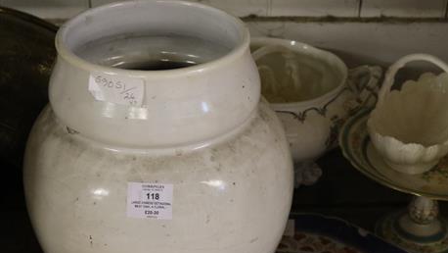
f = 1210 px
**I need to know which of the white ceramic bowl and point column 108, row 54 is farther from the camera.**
The white ceramic bowl

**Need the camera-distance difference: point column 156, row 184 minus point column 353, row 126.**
-0.31m

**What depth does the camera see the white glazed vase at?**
1.10m

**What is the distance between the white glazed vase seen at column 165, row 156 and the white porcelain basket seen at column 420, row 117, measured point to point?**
0.45m

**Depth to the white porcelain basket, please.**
1.44m

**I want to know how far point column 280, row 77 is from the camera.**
1.48m

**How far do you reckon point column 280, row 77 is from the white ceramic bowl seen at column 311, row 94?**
0.04m

